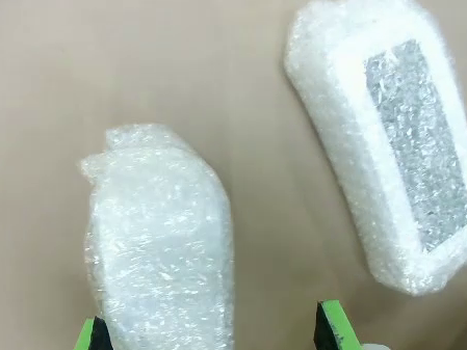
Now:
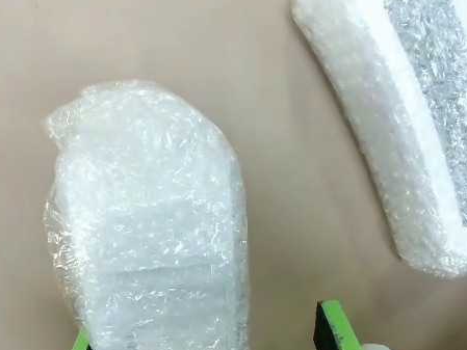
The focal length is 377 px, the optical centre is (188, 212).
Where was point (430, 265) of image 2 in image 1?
[393, 284]
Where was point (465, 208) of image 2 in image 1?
[424, 239]
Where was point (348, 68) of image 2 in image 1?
[327, 118]
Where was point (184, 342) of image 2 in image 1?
[179, 338]
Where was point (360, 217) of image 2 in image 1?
[336, 238]
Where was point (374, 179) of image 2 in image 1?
[349, 207]
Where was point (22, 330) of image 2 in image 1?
[45, 323]
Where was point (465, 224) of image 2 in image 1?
[424, 252]
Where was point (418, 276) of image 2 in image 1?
[389, 290]
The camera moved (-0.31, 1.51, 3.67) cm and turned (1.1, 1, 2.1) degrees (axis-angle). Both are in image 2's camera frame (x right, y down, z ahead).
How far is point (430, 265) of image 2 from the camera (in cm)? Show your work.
In image 1: (393, 284)
Lens distortion: too large to triangulate
Estimated depth ≈ 16.0 cm
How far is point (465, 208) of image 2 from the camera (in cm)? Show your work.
In image 1: (424, 239)
Lens distortion: too large to triangulate
Estimated depth ≈ 14.1 cm
